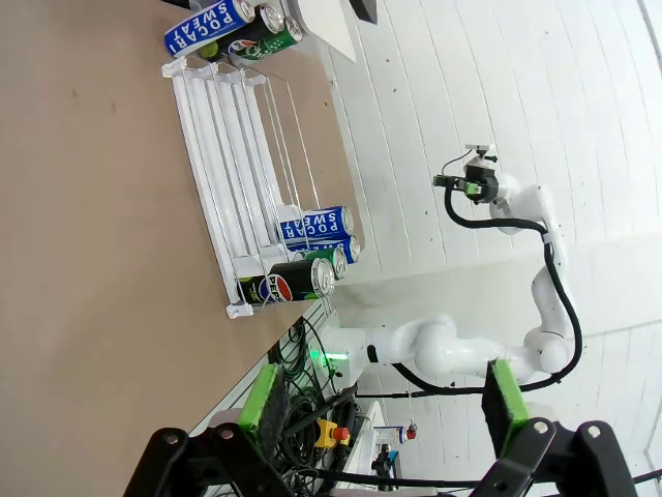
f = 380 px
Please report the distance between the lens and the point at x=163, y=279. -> It's roughly 425mm from the lens.
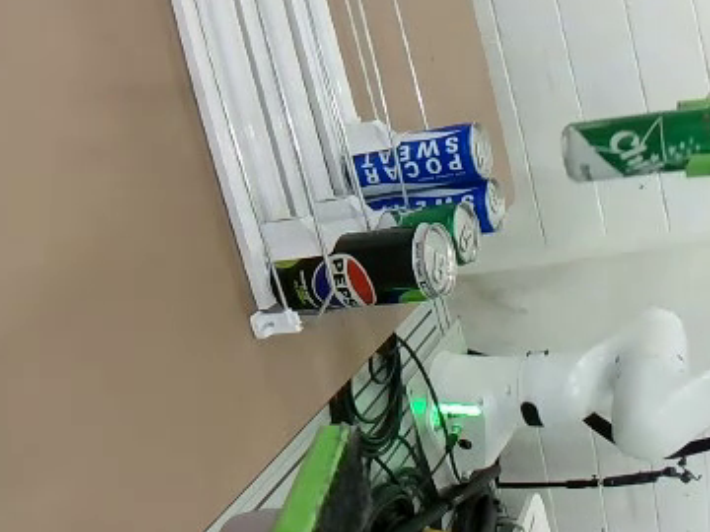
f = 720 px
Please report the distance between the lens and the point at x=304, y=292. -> It's roughly 535mm from the lens.
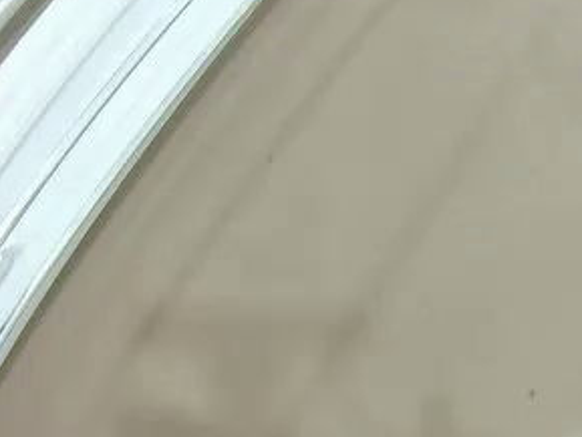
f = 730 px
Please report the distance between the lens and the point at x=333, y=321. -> It's roughly 251mm from the lens.
